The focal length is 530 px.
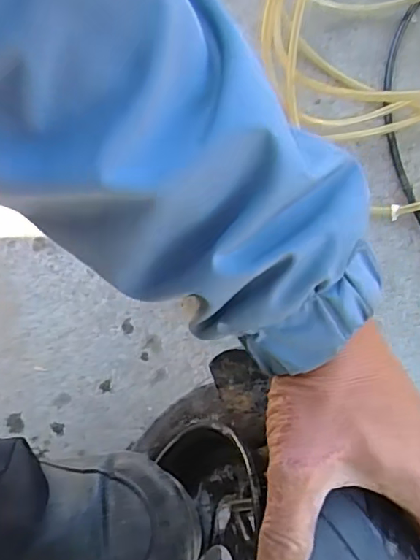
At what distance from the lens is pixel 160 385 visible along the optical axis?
0.54 meters

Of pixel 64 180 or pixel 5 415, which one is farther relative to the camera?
pixel 5 415

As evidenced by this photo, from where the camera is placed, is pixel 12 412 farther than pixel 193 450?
Yes

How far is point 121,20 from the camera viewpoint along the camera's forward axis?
0.18m

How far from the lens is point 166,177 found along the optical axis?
185mm

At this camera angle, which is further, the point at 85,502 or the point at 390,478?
the point at 85,502

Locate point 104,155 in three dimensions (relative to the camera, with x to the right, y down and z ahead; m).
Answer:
(-0.036, -0.042, 0.185)

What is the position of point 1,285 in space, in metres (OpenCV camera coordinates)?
(-0.217, 0.007, 0.566)

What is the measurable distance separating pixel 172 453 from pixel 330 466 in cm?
21.6

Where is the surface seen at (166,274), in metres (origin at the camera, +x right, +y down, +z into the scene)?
(-0.018, -0.002, 0.217)

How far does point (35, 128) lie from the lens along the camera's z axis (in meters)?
0.19

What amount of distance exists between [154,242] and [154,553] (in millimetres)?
280

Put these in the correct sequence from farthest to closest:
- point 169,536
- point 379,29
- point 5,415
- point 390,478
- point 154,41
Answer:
point 379,29
point 5,415
point 169,536
point 390,478
point 154,41

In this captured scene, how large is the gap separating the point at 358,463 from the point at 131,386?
34.1cm

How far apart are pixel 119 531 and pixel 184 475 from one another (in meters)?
0.06

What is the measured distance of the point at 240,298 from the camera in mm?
222

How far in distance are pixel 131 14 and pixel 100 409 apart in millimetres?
429

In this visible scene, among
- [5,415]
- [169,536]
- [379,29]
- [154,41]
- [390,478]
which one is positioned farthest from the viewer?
[379,29]

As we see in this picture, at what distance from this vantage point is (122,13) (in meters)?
0.18

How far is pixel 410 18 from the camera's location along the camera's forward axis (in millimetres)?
612

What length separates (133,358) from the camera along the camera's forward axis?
1.784 ft

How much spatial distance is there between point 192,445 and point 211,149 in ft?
0.93

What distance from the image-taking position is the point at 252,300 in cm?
22.1
